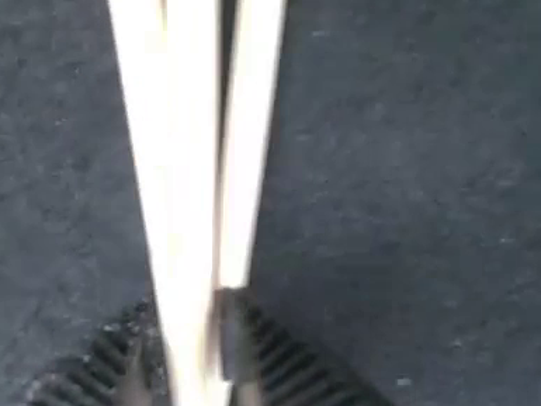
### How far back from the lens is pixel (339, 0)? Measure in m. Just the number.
0.111

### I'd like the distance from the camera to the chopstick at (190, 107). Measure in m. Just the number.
0.110

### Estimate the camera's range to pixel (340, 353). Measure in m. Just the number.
0.141

